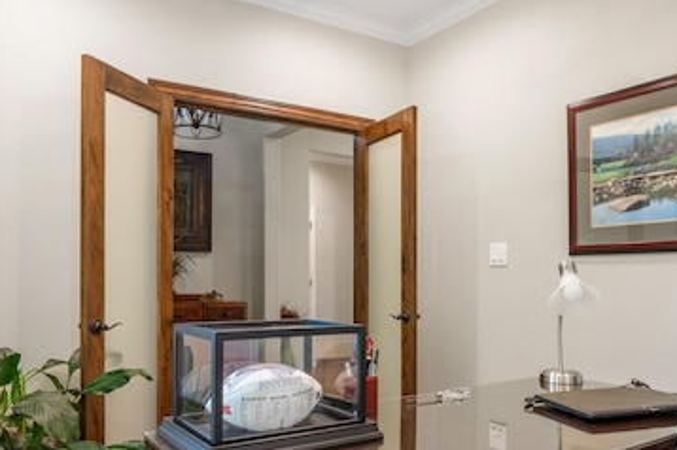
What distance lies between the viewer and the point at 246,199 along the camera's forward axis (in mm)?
5868

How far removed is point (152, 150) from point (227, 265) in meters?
2.84

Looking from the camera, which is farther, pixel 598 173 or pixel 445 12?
pixel 445 12

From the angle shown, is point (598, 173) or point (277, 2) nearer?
point (598, 173)

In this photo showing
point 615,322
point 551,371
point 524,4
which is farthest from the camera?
point 524,4

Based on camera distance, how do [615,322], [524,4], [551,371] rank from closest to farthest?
1. [551,371]
2. [615,322]
3. [524,4]

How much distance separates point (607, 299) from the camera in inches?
106

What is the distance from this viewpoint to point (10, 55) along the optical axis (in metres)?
2.83

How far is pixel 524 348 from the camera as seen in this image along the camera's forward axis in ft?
10.00

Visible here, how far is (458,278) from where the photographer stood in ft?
11.5

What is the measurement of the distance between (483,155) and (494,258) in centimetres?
60

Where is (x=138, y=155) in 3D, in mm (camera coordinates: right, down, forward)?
(-953, -322, 2894)

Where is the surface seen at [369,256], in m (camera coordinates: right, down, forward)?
(0.20, 0.21, 3.80)

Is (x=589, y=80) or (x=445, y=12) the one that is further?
(x=445, y=12)

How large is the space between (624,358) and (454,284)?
113cm

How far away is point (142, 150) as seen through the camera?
2.92 metres

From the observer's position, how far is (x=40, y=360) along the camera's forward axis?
2.74 m

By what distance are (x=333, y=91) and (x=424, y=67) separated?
643mm

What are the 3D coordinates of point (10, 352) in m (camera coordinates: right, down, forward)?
(-1.36, 0.54, 2.45)

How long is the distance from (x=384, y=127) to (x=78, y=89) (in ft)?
5.55

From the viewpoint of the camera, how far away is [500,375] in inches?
124

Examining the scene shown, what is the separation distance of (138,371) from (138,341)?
413 millimetres

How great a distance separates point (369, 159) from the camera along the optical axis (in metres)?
3.85
